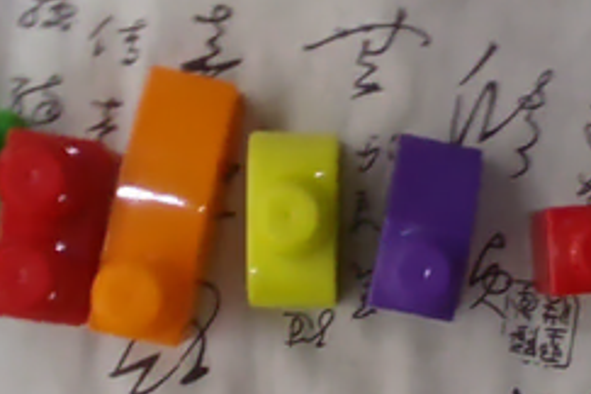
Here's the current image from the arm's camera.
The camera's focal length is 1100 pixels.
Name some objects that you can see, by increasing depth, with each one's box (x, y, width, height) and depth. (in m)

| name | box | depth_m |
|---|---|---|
| yellow toy block | [246, 131, 92, 178] | 0.358 |
| orange toy block | [90, 66, 153, 279] | 0.370 |
| purple toy block | [367, 134, 115, 187] | 0.382 |

